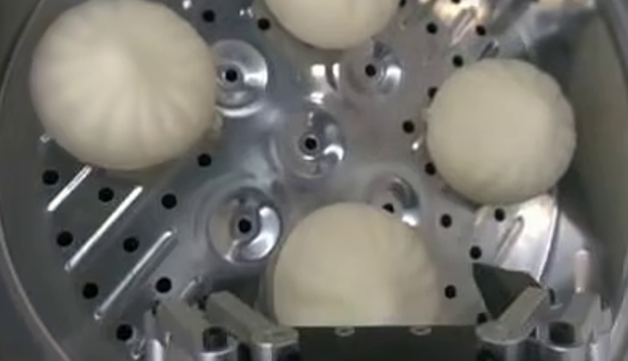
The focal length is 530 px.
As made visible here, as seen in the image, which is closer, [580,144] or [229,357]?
[229,357]

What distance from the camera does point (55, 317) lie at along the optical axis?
0.736ft

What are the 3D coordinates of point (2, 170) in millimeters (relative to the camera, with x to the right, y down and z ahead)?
(-129, -5, 229)

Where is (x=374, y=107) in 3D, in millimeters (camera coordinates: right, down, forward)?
(32, -37, 269)

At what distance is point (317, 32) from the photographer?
0.252 meters

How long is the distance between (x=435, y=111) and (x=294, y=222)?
0.089 m

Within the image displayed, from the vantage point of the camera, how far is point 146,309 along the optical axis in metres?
0.234

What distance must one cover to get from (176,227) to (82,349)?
2.38 inches

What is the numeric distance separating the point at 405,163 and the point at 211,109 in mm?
100

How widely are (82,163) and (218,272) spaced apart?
76 mm

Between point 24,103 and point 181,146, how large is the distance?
0.072 m

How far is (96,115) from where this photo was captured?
8.04 inches

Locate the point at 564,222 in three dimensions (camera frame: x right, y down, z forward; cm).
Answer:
(13.1, 2.2, 27.0)

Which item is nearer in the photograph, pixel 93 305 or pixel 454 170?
pixel 93 305

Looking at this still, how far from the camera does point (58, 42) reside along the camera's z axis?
20.6 cm

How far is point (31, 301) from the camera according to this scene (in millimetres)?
223

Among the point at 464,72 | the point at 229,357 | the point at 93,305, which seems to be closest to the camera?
the point at 229,357

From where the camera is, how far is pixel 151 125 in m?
0.211

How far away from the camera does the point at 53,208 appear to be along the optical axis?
0.232m

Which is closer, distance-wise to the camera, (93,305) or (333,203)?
(93,305)

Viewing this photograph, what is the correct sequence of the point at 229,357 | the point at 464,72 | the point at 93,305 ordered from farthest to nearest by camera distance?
the point at 464,72 > the point at 93,305 > the point at 229,357

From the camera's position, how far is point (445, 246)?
0.268 metres

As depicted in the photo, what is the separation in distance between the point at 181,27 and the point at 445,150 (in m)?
0.134
